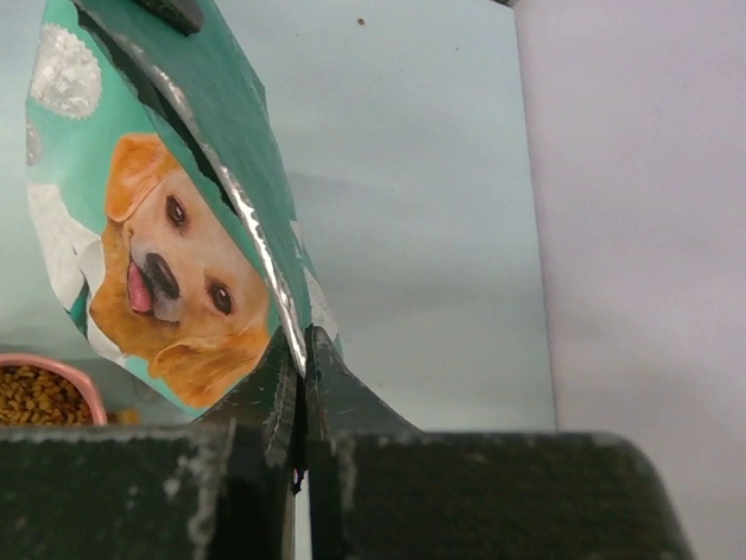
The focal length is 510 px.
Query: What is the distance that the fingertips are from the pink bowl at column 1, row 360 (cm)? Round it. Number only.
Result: 29
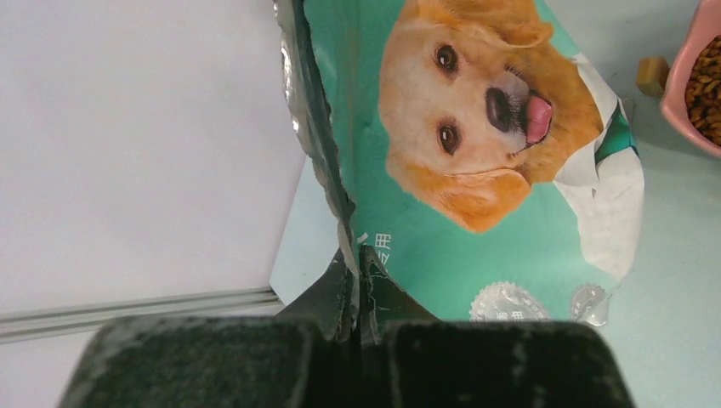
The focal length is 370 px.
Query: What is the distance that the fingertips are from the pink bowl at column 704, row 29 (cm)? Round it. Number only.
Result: 31
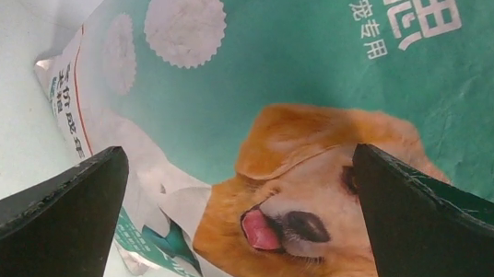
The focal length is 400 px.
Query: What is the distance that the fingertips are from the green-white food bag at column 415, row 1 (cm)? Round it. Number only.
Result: 8
